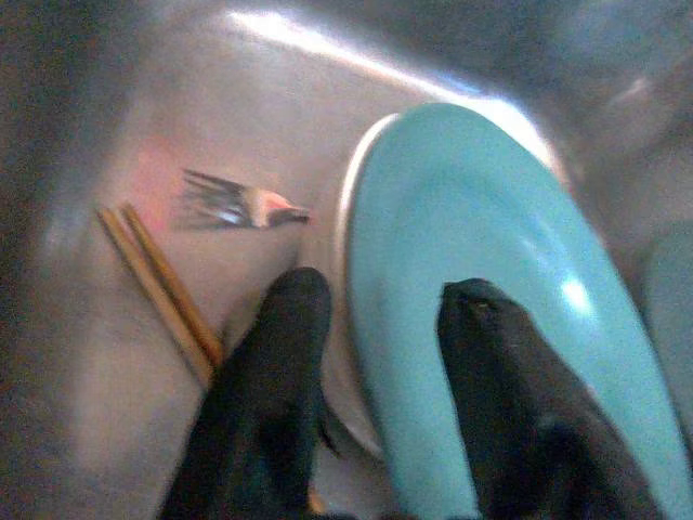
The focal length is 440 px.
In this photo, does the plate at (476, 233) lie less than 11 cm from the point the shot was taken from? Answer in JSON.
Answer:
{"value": false}
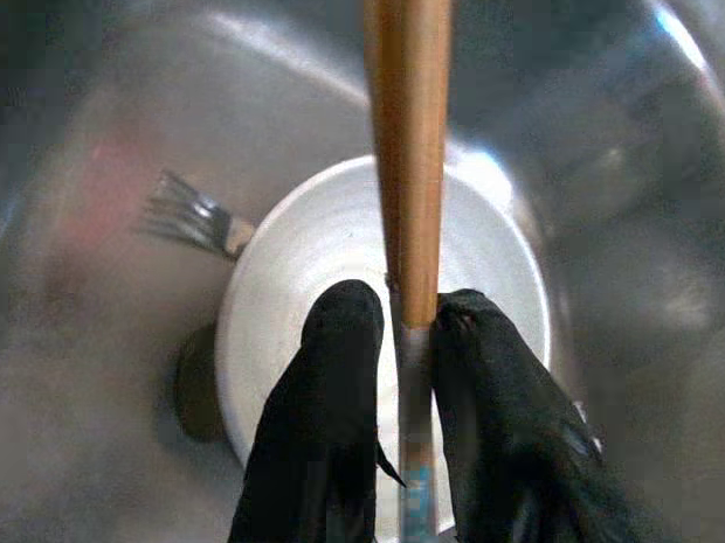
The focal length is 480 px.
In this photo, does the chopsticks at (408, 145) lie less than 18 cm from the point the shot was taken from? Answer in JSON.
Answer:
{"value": true}
